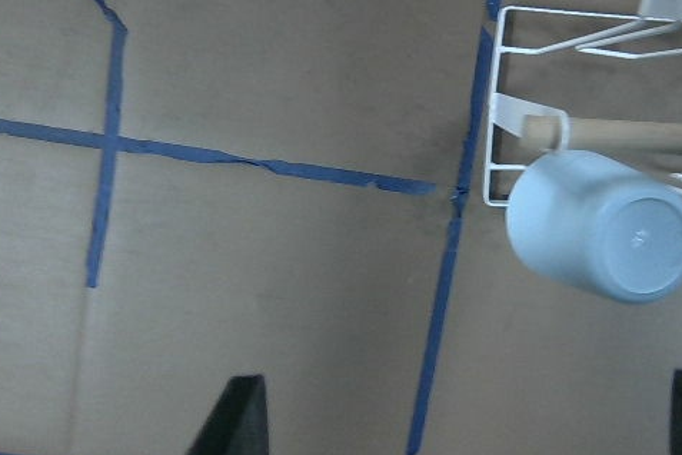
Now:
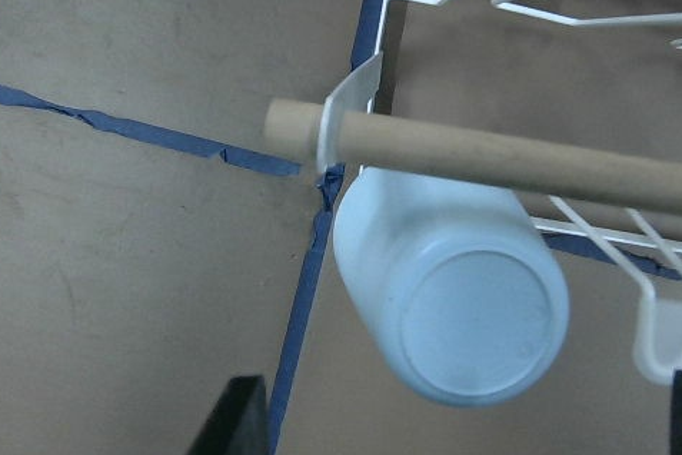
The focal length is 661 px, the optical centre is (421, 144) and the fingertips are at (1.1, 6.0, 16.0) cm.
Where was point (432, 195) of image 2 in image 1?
[595, 172]
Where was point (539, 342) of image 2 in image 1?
out of view
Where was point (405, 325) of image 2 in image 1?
[603, 251]
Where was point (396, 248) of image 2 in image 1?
[588, 204]
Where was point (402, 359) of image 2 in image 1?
[604, 274]
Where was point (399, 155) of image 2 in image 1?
[606, 140]
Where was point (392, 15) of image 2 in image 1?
[502, 64]
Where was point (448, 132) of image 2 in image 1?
[631, 124]
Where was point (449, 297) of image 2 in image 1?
[627, 230]
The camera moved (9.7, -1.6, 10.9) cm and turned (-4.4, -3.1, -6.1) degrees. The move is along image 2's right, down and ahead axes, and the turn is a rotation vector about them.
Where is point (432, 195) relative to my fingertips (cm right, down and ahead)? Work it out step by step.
In image 1: (595, 172)
Lens distortion: small
With the camera's turn undone = (595, 172) rotated by (4.4, 3.1, 6.1) degrees = (632, 142)
Disparity in x = 632 - 432 = 200 px
Pixels from centre = 632 - 421 = 211 px
Depth = (focal length × move right - pixels from centre × move ahead) / disparity = (661 × 9.7 - 211 × 10.9) / 200 = (6411.7 - 2299.9) / 200 = 4111.8 / 200 = 20.6 cm
Right of the camera = (x - centre x) × depth / focal length = (432 - 421) × 20.6 / 661 = 0.3 cm
Down from the camera = (y - centre y) × depth / focal length = (195 - 144) × 20.6 / 661 = 1.6 cm
Offset = (right, down, depth) - fingertips = (0.3, 1.6, 20.6) - (1.1, 6.0, 16.0) = (-0.8, -4.4, 4.6) cm
Between the fingers? no
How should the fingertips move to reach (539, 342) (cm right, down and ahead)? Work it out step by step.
In image 1: out of view, so can't triangulate
Estimated depth ≈ 18.7 cm
Right of the camera = (x - centre x) × depth / focal length = (539 - 421) × 18.7 / 661 = 3.3 cm
Down from the camera = (y - centre y) × depth / focal length = (342 - 144) × 18.7 / 661 = 5.6 cm
Offset = (right, down, depth) - fingertips = (3.3, 5.6, 18.7) - (1.1, 6.0, 16.0) = (2.2, -0.4, 2.7) cm
Between the fingers? no
